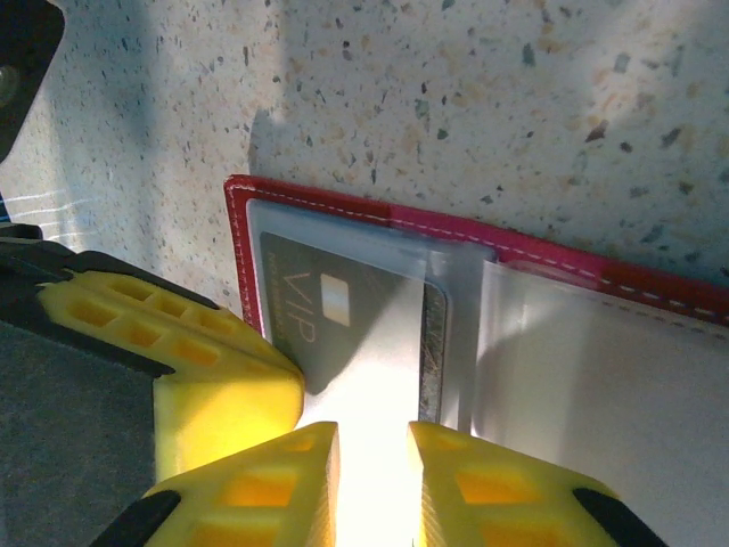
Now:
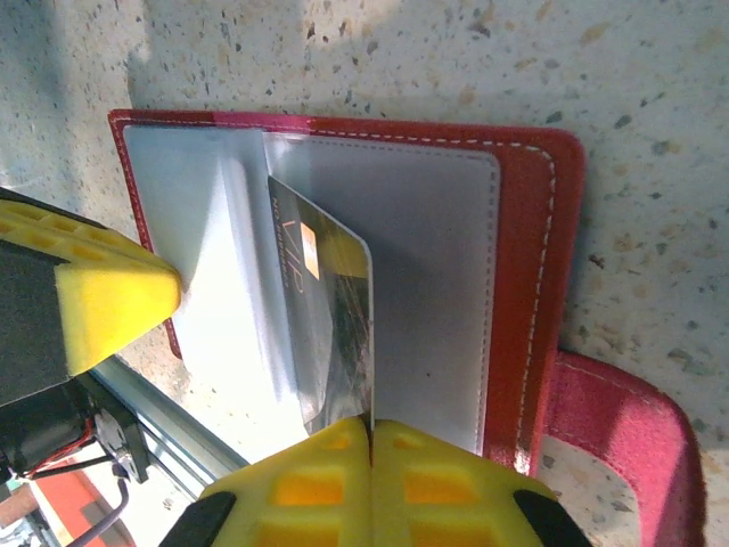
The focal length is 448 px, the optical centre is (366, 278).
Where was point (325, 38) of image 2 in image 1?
[625, 146]
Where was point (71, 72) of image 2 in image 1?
[168, 126]
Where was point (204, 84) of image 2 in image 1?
[370, 171]
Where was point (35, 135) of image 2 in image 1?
[113, 183]
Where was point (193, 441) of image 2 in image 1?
hidden
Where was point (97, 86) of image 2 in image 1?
[201, 146]
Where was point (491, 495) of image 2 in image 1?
on the gripper
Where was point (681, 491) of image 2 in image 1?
out of view
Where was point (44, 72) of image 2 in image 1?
[134, 121]
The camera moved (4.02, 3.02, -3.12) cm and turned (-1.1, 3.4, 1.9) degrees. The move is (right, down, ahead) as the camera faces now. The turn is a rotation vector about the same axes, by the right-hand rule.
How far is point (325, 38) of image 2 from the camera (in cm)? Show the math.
Match in image 1: (625, 146)
Lens distortion: small
Corrected for the turn = (625, 146) rotated by (1.1, -3.4, -1.9) degrees = (588, 133)
Shift in x = 588 - 325 = 263 px
Pixels from centre = 588 - 366 = 222 px
Depth = (focal length × move right - pixels from centre × move ahead) / shift = (448 × 4.02 - 222 × (-3.12)) / 263 = (1800.96 - (-692.64)) / 263 = 2493.6 / 263 = 9.5 cm
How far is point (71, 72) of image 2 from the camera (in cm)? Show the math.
Match in image 1: (168, 126)
Lens distortion: small
Corrected for the turn = (168, 126) rotated by (1.1, -3.4, -1.9) degrees = (129, 119)
Shift in x = 129 - 71 = 58 px
Pixels from centre = 129 - 366 = -237 px
Depth = (focal length × move right - pixels from centre × move ahead) / shift = (448 × 4.02 - (-237) × (-3.12)) / 58 = (1800.96 - 739.44) / 58 = 1061.52 / 58 = 18.3 cm
